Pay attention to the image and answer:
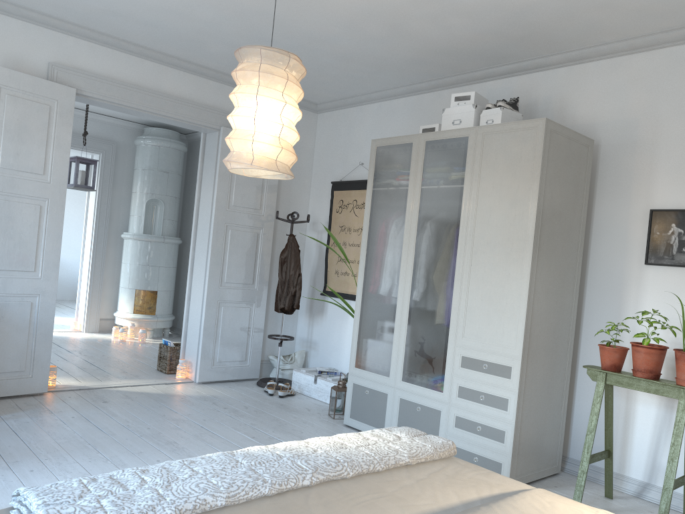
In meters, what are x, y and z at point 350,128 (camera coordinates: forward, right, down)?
(5.80, 0.08, -1.36)

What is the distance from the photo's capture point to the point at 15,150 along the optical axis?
166 inches

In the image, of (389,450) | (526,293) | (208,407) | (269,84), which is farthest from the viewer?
(208,407)

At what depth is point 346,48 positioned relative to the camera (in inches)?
174

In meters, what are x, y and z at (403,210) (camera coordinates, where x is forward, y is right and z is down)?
(7.04, 0.73, -0.68)

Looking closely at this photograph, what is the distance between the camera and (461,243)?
12.5 feet

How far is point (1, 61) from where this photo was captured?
167 inches

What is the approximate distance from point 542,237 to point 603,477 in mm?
1595

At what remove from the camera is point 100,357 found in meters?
6.20

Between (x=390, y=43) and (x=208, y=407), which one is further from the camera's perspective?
(x=208, y=407)

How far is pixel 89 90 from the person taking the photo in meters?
4.62

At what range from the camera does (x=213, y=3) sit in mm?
3853

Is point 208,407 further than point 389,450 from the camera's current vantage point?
Yes

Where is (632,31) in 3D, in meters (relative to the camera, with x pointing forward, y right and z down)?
(3.65, 1.79, -1.45)

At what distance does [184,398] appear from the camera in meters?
4.84

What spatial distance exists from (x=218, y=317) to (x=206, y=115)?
1.83 metres

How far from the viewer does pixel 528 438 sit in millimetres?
3565

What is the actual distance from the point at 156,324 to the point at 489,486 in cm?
642

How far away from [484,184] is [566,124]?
0.92 m

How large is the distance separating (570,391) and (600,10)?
7.81ft

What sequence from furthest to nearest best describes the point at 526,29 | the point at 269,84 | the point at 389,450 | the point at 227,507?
the point at 526,29, the point at 269,84, the point at 389,450, the point at 227,507

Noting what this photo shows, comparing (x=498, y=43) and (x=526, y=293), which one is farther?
(x=498, y=43)

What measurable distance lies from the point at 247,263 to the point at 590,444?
3.44m
